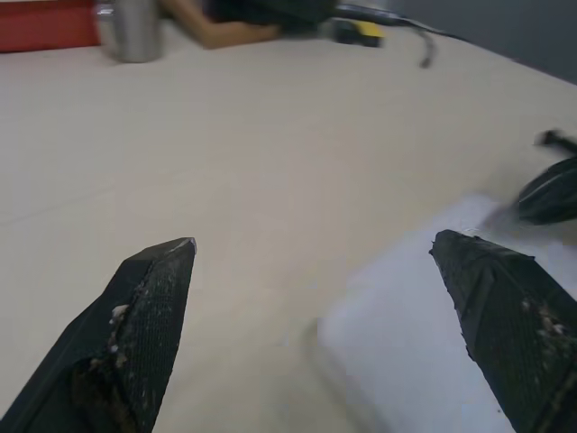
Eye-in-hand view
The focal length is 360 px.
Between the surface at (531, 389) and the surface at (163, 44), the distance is 53.9 centimeters.
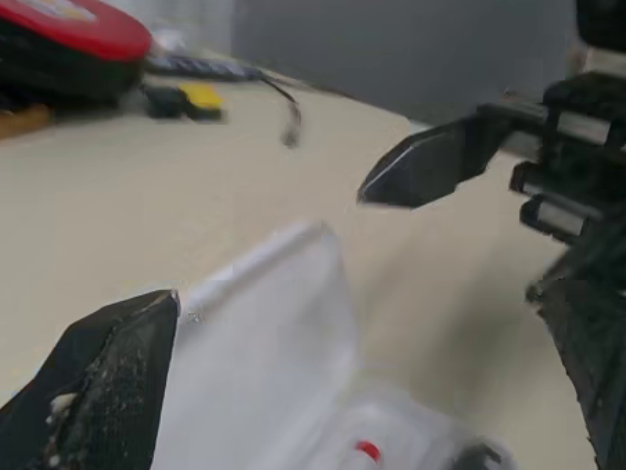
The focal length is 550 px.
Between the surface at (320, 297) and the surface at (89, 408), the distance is 19.2 centimeters.
